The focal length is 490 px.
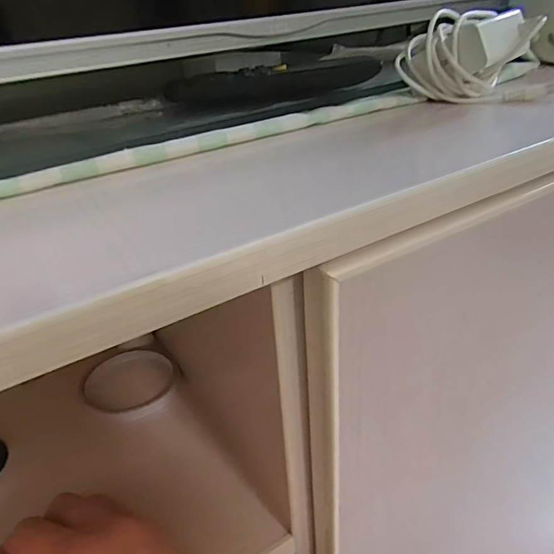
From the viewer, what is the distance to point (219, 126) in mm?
288

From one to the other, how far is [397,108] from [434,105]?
0.032m

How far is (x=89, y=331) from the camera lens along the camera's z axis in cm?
15.3

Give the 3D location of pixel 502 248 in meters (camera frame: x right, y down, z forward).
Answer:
(0.234, -0.030, 0.498)

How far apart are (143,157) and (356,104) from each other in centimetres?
14.8

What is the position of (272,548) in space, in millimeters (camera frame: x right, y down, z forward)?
(-3, 172, 310)

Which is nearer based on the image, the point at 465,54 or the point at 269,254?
the point at 269,254

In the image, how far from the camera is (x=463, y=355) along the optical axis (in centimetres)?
60.6

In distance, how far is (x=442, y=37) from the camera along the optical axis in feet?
1.037

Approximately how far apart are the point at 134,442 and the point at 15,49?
0.287 m

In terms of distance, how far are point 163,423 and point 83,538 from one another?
141 mm

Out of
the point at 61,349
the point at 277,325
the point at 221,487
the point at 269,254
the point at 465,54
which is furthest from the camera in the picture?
the point at 221,487

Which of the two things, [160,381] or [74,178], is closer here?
[74,178]

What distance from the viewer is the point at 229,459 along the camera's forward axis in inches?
14.40

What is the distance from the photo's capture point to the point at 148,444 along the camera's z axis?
0.388m

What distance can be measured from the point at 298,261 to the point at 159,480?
255 millimetres

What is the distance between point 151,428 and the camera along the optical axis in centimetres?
39.8

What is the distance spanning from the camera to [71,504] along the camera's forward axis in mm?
292

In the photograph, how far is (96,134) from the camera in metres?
0.297

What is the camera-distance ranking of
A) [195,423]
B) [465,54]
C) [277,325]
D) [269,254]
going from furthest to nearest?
[195,423] → [465,54] → [277,325] → [269,254]

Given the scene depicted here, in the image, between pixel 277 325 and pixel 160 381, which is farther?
pixel 160 381

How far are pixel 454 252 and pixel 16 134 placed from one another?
44.9cm

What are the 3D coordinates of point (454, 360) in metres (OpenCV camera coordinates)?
(0.226, 0.106, 0.617)
